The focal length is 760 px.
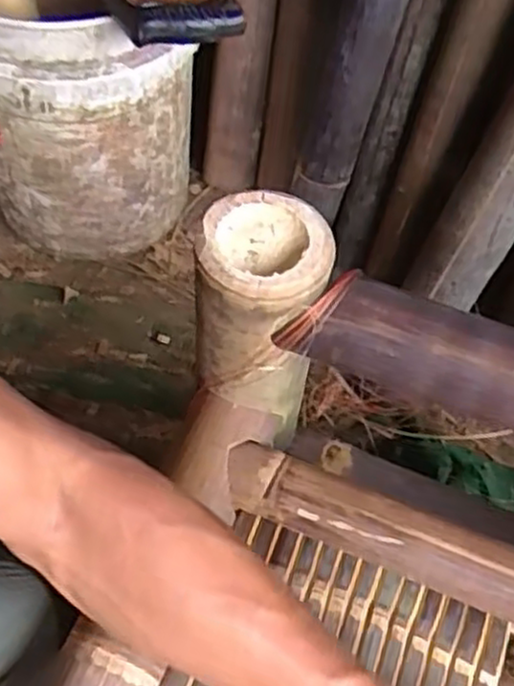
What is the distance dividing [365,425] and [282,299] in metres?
0.465

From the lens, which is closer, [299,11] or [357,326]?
[357,326]

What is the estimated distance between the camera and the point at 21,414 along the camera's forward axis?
14.02 inches

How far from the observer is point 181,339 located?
95.5 cm

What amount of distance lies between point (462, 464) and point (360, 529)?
1.113ft

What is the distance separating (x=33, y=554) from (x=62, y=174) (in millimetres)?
583

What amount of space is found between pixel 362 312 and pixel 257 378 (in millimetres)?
95

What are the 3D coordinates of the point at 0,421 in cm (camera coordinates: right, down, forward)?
(-11.3, 3.4, 34.2)

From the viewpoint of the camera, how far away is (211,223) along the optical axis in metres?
0.447

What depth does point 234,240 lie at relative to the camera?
454 millimetres

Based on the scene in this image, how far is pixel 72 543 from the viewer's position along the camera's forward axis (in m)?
0.379

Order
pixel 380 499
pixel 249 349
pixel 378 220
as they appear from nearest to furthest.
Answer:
pixel 249 349
pixel 380 499
pixel 378 220

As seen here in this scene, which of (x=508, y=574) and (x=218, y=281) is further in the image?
(x=508, y=574)

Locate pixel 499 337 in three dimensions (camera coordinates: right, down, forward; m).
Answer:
(0.142, -0.003, 0.445)

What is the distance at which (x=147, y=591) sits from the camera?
0.374 m

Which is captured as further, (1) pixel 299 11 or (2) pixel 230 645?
(1) pixel 299 11

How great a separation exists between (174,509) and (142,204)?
647 millimetres

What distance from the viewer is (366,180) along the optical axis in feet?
2.920

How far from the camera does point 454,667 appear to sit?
48.8 cm

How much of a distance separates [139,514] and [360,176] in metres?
0.614

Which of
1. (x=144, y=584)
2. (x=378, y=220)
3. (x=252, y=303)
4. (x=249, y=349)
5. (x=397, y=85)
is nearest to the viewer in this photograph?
(x=144, y=584)

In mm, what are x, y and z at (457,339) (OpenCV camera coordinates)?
(117, -2, 443)

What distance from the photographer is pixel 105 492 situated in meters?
0.373
